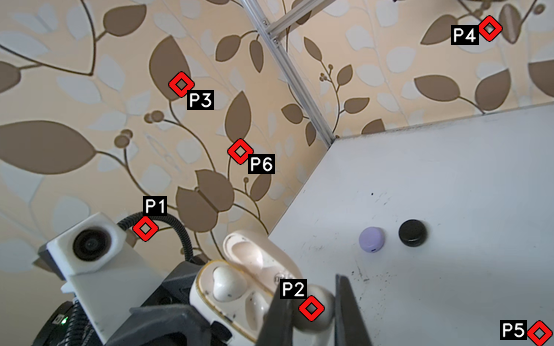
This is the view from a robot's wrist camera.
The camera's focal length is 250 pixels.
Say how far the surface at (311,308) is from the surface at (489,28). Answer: Measured in 3D, the distance from the surface at (311,308) to the surface at (489,28) is 0.643 meters.
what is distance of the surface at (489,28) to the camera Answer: The z-distance from the camera to the surface at (489,28) is 0.440 meters.
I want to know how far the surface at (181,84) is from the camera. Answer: The surface at (181,84) has a depth from the camera of 0.674 meters.
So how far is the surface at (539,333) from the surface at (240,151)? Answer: The Euclidean distance from the surface at (539,333) to the surface at (240,151) measures 0.688 meters.
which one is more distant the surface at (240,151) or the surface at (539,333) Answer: Of the surface at (240,151) and the surface at (539,333), the one sitting further away is the surface at (240,151).
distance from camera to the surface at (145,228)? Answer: The camera sees the surface at (145,228) at a depth of 0.630 meters.
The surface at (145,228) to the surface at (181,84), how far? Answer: The surface at (145,228) and the surface at (181,84) are 0.339 meters apart.
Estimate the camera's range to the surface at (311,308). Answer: The surface at (311,308) is at a depth of 0.087 meters.
